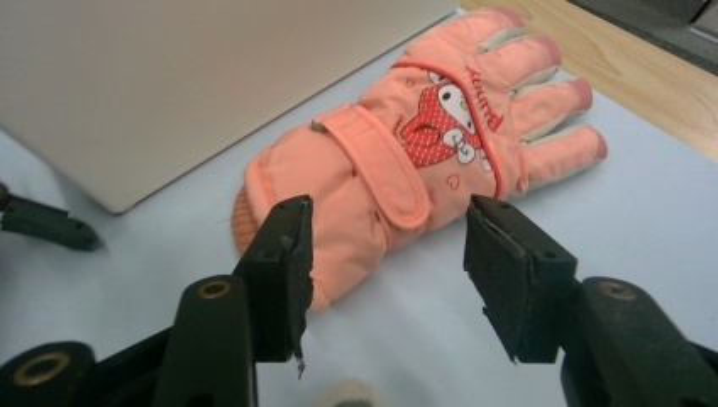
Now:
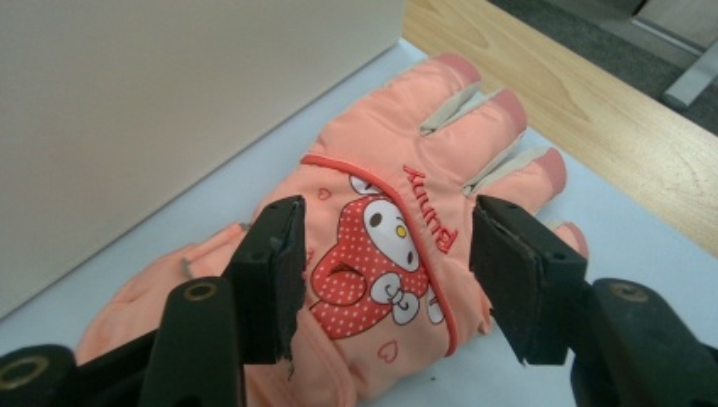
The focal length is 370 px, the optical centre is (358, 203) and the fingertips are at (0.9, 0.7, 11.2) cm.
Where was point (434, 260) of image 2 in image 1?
[486, 133]
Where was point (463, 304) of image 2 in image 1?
[506, 163]
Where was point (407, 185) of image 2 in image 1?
[468, 78]
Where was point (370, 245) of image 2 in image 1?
[442, 111]
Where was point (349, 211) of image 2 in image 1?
[427, 92]
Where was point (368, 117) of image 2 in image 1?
[440, 38]
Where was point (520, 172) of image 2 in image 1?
[554, 87]
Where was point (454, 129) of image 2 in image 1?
[503, 51]
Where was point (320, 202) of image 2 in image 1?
[407, 88]
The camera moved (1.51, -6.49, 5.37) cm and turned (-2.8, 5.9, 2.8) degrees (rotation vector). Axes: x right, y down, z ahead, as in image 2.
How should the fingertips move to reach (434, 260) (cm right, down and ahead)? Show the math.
Match in image 1: (486, 133)
Lens distortion: small
Corrected for the turn = (486, 133) rotated by (2.8, -5.9, -2.8) degrees = (442, 111)
Shift in y = 111 − 260 = -149 px
Pixels from centre = 111 − 203 = -92 px
Depth = (focal length × move down − pixels from centre × move ahead) ÷ shift = (370 × (-6.49) − (-92) × 5.37) ÷ (-149) = (-2401.3 − (-494.04)) ÷ (-149) = -1907.26 ÷ (-149) = 12.8 cm
Right of the camera = (x − centre x) × depth ÷ focal length = (434 − 358) × 12.8 ÷ 370 = 2.6 cm
Down from the camera = (y − centre y) × depth ÷ focal length = (260 − 203) × 12.8 ÷ 370 = 2.0 cm
Offset = (right, down, depth) − fingertips = (2.6, 2.0, 12.8) − (0.9, 0.7, 11.2) = (1.7, 1.3, 1.6) cm
Between the fingers? maybe
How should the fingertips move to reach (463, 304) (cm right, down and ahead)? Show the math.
Match in image 1: (506, 163)
Lens distortion: small
Corrected for the turn = (506, 163) rotated by (2.8, -5.9, -2.8) degrees = (462, 140)
Shift in y = 140 − 304 = -164 px
Pixels from centre = 140 − 203 = -63 px
Depth = (focal length × move down − pixels from centre × move ahead) ÷ shift = (370 × (-6.49) − (-63) × 5.37) ÷ (-164) = (-2401.3 − (-338.31)) ÷ (-164) = -2062.99 ÷ (-164) = 12.6 cm
Right of the camera = (x − centre x) × depth ÷ focal length = (463 − 358) × 12.6 ÷ 370 = 3.6 cm
Down from the camera = (y − centre y) × depth ÷ focal length = (304 − 203) × 12.6 ÷ 370 = 3.4 cm
Offset = (right, down, depth) − fingertips = (3.6, 3.4, 12.6) − (0.9, 0.7, 11.2) = (2.7, 2.7, 1.4) cm
Between the fingers? no
